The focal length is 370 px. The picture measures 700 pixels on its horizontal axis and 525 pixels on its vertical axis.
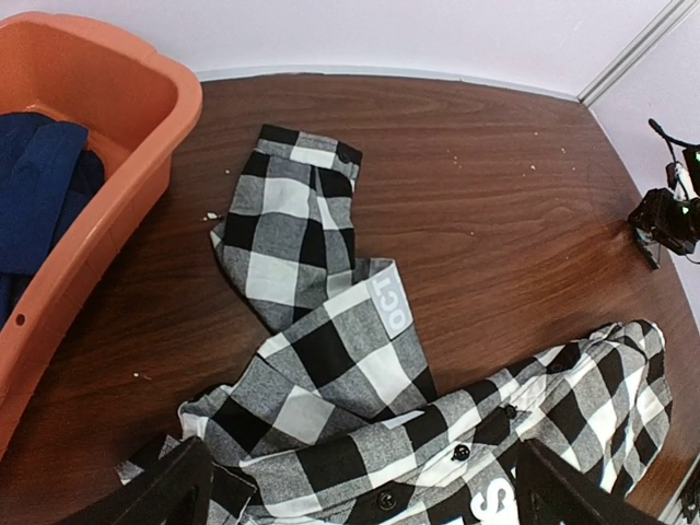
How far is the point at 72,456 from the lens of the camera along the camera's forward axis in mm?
187

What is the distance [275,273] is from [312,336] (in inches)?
2.23

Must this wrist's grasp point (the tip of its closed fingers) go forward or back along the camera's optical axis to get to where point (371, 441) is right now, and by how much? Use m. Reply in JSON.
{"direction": "forward", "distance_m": 0.119}

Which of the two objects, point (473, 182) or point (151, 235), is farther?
point (473, 182)

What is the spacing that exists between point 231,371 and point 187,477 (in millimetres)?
181

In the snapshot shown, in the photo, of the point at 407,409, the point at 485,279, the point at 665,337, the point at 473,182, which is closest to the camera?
the point at 407,409

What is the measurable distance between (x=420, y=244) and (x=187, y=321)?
0.711 ft

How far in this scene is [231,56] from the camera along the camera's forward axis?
35.6cm

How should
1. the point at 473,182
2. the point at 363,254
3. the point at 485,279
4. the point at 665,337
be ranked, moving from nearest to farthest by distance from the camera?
1. the point at 363,254
2. the point at 485,279
3. the point at 473,182
4. the point at 665,337

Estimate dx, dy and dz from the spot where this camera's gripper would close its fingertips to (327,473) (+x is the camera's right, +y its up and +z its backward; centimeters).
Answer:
(-2.1, -6.7, -10.7)

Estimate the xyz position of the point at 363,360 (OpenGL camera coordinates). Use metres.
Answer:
(0.003, -0.063, -0.264)

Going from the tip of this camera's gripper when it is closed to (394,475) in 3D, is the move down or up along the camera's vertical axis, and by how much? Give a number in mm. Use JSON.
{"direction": "down", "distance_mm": 77}

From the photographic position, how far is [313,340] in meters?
0.256

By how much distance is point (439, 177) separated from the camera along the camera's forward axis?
1.269ft

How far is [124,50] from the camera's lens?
19.8 centimetres

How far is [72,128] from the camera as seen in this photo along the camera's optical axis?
0.789ft

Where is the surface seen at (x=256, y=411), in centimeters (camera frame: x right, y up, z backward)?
(-7.1, -9.4, -23.4)

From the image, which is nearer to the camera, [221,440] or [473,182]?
[221,440]

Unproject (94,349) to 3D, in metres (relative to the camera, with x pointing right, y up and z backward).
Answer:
(-0.197, -0.056, -0.221)

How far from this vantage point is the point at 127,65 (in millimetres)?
204

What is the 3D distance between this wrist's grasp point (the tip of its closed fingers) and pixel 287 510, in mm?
144

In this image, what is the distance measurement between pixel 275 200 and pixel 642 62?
0.787m

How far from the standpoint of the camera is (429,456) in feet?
0.749

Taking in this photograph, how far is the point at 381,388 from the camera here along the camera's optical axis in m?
0.259

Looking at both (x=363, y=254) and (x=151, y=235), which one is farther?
(x=363, y=254)

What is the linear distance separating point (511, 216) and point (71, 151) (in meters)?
0.450

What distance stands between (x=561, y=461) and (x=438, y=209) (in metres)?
0.317
